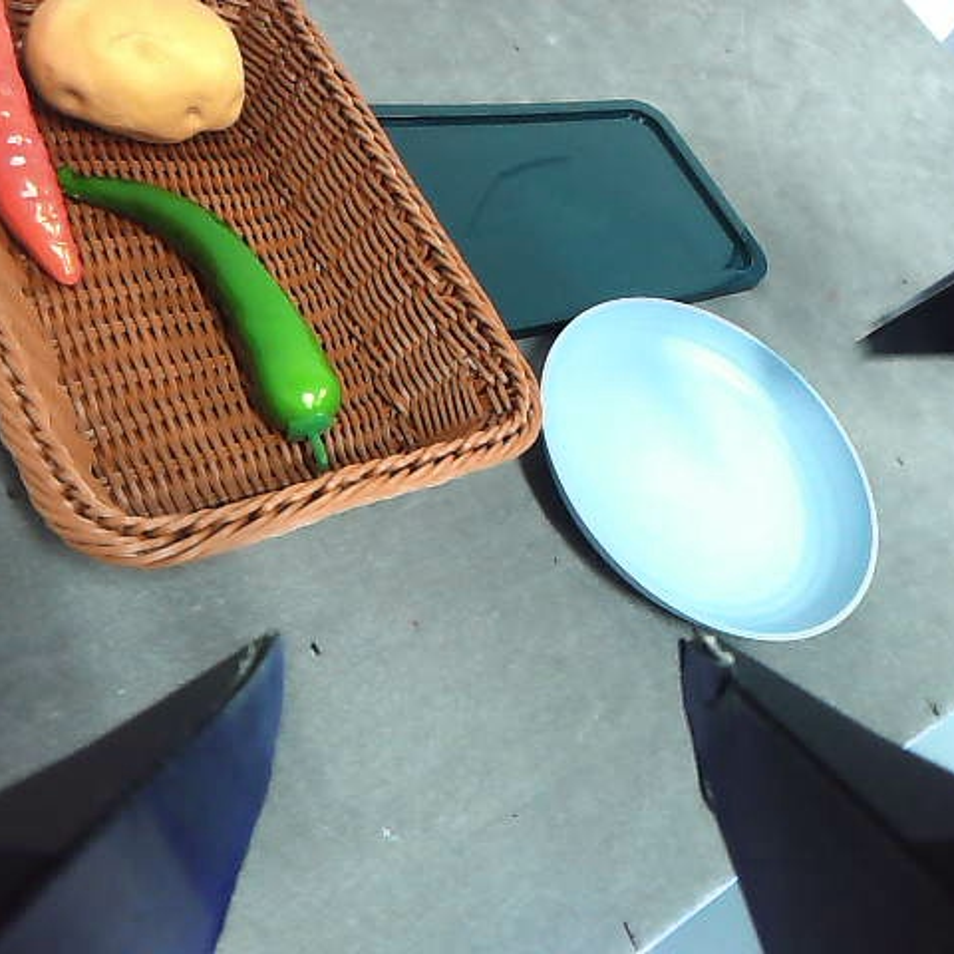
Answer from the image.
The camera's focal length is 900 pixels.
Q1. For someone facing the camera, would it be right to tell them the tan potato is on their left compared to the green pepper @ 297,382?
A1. no

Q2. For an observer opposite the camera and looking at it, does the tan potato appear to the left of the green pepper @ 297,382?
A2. no

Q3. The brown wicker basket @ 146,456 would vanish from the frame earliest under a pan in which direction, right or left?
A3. right

